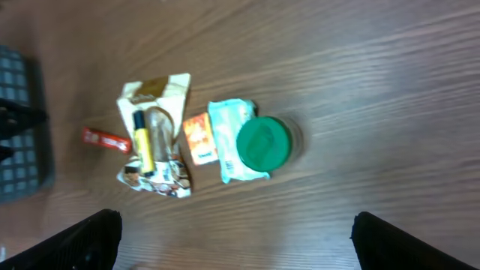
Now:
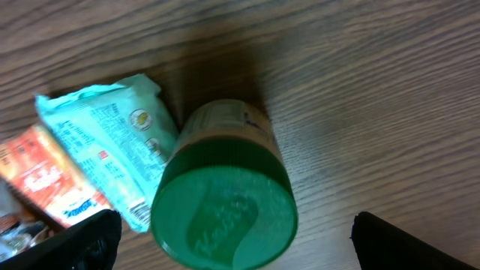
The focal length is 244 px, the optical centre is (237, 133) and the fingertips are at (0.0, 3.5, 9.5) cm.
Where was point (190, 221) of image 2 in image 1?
[249, 141]
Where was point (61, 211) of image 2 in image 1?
[197, 154]
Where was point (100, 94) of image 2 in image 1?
[233, 103]
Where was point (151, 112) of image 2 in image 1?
[249, 114]
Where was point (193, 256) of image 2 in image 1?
[248, 160]
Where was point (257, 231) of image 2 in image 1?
[273, 150]
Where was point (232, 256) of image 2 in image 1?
[261, 161]
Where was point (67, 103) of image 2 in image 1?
[219, 105]
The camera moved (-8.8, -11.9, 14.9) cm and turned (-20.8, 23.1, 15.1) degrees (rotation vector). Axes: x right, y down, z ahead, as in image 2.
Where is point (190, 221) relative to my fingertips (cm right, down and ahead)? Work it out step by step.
Same point in image 1: (249, 141)
Lens distortion: small
With the camera's turn undone = (249, 141) rotated by (20.8, -23.1, -15.1) degrees = (133, 57)
Shift in y = 57 - 221 = -164 px
Pixels from centre = 57 - 133 = -76 px
Depth = (focal length · move down - pixels from centre · move ahead) / shift = (244 · (-11.9) - (-76) · 14.9) / (-164) = (-2903.6 - (-1132.4)) / (-164) = -1771.2 / (-164) = 10.8 cm
Right of the camera = (x - centre x) · depth / focal length = (190 - 237) · 10.8 / 244 = -2.1 cm
Down from the camera = (y - centre y) · depth / focal length = (221 - 133) · 10.8 / 244 = 3.9 cm
From the fingertips = (right, down, depth) - fingertips = (-2.1, 3.9, 10.8) - (0.0, 3.5, 9.5) = (-2.1, 0.4, 1.3) cm
Would the fingertips close on that exact spot? maybe
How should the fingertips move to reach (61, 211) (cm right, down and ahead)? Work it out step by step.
Same point in image 1: (197, 154)
Lens distortion: small
With the camera's turn undone = (197, 154) rotated by (20.8, -23.1, -15.1) degrees = (75, 86)
Shift in y = 86 - 211 = -125 px
Pixels from centre = 86 - 133 = -47 px
Depth = (focal length · move down - pixels from centre · move ahead) / shift = (244 · (-11.9) - (-47) · 14.9) / (-125) = (-2903.6 - (-700.3)) / (-125) = -2203.3 / (-125) = 17.6 cm
Right of the camera ≈ -12.9 cm
Down from the camera ≈ 5.7 cm
From the fingertips = (right, down, depth) - fingertips = (-12.9, 5.7, 17.6) - (0.0, 3.5, 9.5) = (-12.9, 2.2, 8.1) cm
Would the fingertips close on that exact spot? no
